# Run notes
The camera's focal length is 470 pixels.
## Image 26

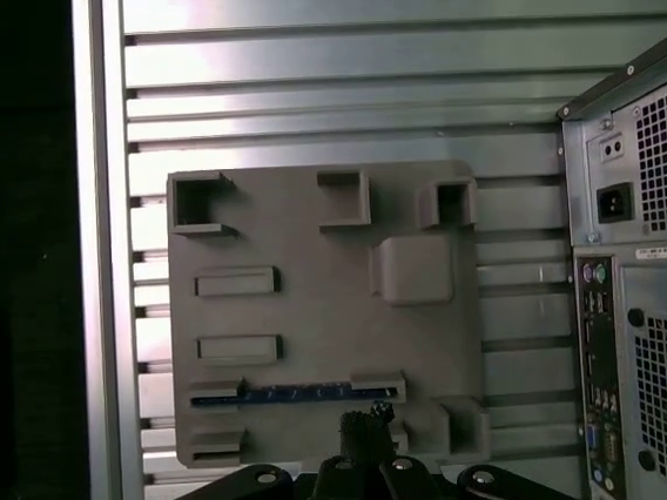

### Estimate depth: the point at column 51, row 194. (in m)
1.145m

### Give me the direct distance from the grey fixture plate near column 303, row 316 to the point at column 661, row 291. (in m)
0.213m

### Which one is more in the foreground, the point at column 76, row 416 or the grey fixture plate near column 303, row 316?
The grey fixture plate near column 303, row 316

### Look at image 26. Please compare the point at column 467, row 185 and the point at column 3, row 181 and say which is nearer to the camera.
The point at column 467, row 185

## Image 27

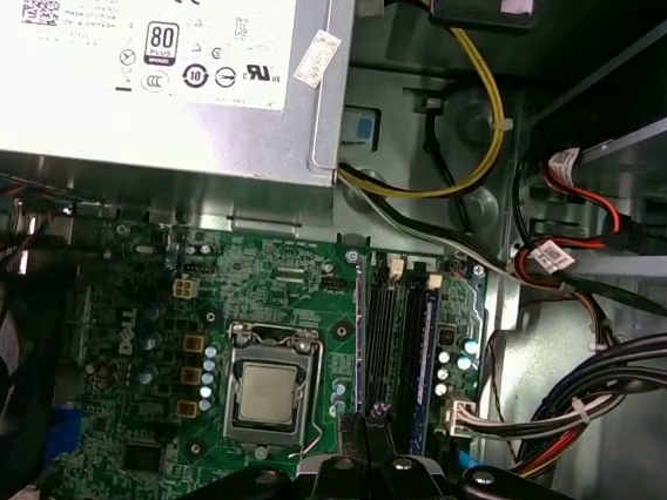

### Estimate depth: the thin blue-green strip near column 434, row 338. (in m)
0.251m

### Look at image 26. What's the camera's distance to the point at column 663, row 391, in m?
0.248m

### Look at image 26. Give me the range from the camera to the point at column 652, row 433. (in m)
0.258m

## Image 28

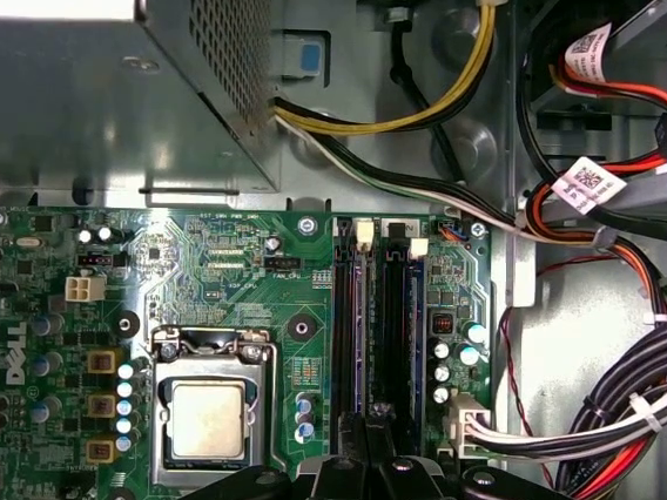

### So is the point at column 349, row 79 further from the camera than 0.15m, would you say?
Yes

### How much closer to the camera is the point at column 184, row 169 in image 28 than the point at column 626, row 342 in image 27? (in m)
0.054m

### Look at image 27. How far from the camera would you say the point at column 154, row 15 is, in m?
0.127m

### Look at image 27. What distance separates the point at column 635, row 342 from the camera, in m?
0.208m

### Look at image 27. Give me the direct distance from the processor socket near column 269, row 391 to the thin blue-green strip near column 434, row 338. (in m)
0.096m

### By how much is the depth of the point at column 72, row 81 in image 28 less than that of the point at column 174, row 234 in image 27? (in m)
0.188m

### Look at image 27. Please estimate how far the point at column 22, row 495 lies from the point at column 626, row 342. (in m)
0.307m

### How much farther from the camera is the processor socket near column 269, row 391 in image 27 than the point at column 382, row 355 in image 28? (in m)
0.068m

